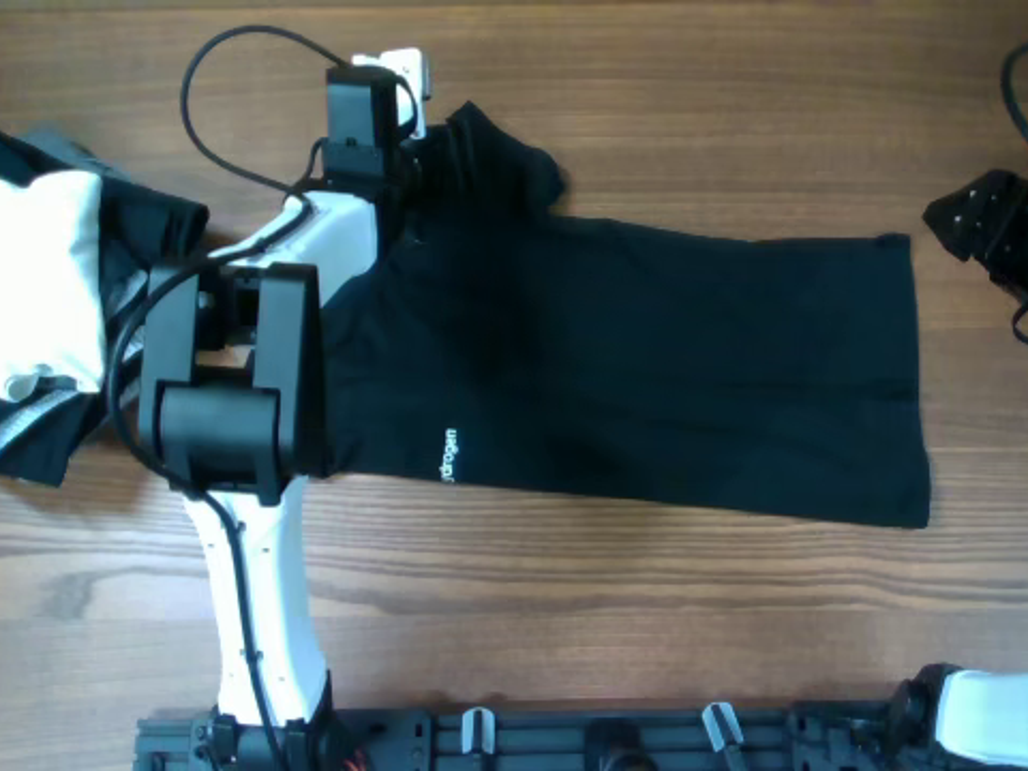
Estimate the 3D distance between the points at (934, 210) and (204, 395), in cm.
55.2
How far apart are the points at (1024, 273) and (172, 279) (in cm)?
56.7
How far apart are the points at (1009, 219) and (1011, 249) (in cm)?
2.2
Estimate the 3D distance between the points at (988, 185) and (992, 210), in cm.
1.9
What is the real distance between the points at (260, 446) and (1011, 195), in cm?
53.1
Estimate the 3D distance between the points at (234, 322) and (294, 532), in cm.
14.4
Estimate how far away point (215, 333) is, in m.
0.600
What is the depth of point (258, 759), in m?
0.685
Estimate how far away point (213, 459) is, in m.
0.567
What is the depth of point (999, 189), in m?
0.695
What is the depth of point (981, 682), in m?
0.642
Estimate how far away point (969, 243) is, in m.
0.708
